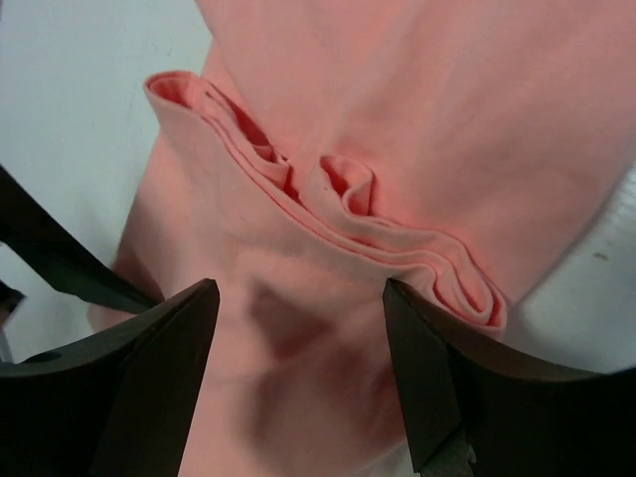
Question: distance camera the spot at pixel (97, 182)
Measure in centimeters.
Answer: 30.3 cm

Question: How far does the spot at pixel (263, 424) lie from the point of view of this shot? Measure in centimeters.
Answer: 17.0 cm

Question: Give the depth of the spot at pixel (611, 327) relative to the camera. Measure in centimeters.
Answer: 10.8 cm

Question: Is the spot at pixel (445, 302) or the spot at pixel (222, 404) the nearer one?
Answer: The spot at pixel (445, 302)

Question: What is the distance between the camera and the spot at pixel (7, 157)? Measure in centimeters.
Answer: 44.8 cm

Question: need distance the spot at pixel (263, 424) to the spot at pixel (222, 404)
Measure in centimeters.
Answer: 2.6 cm

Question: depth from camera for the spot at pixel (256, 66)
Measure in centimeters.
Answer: 16.7 cm

